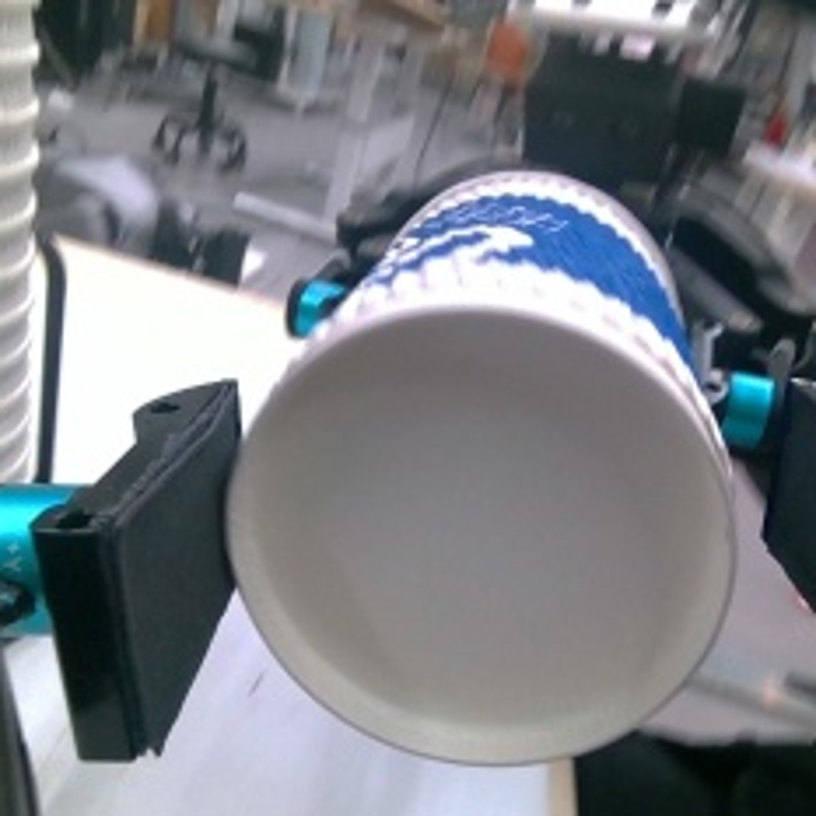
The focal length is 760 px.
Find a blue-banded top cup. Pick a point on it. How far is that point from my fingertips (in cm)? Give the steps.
Where the fingertips would meet: at (506, 470), depth ≈ 11.4 cm
Blue-banded top cup: at (485, 530), depth ≈ 8.0 cm
Forward = object depth − fingertip depth = 8.0 − 11.4 = -3.4 cm
Right of the fingertips ≈ -0.5 cm
Down from the fingertips ≈ 0.4 cm
Distance = √(forward² + right² + down²) = √((-3.4)² + (-0.5)² + 0.4²) = 3.5 cm
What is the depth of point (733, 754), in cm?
42.1
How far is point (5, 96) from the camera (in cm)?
19.9
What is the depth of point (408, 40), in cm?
236.7
